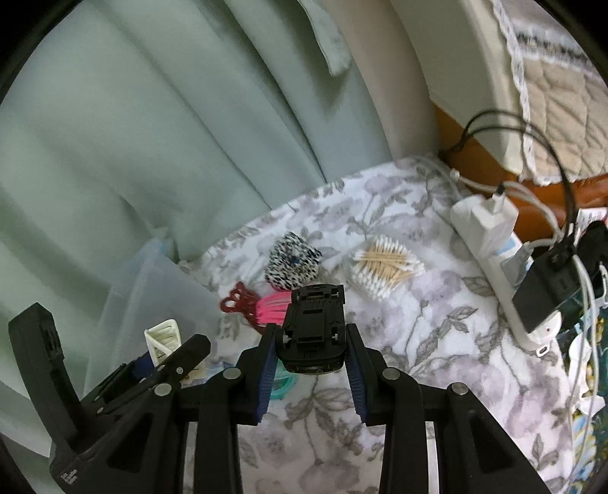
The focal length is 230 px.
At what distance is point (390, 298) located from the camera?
0.809ft

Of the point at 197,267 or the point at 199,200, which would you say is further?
the point at 197,267

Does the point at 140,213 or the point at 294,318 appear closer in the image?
the point at 294,318

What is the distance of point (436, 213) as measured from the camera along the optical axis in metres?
0.270

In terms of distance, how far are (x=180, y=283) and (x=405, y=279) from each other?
0.307 meters

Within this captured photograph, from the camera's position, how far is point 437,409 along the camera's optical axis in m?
0.062

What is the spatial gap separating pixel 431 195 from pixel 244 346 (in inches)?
13.60

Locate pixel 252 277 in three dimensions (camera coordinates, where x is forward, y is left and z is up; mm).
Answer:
(387, 94, -18)

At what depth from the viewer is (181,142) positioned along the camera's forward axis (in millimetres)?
306

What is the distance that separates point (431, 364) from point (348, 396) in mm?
89

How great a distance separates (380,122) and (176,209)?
41.0cm

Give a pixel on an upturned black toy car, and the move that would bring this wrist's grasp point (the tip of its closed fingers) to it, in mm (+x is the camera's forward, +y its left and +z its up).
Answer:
[314,327], offset (-11, -2, 6)

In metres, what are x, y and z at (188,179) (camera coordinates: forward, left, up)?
(0.352, 0.210, 0.154)

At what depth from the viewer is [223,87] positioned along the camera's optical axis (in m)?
0.217

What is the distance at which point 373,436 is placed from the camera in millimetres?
174

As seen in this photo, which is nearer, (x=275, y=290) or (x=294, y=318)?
(x=294, y=318)

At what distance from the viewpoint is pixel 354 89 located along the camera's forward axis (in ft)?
0.860

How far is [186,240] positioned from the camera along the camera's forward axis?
49.1cm
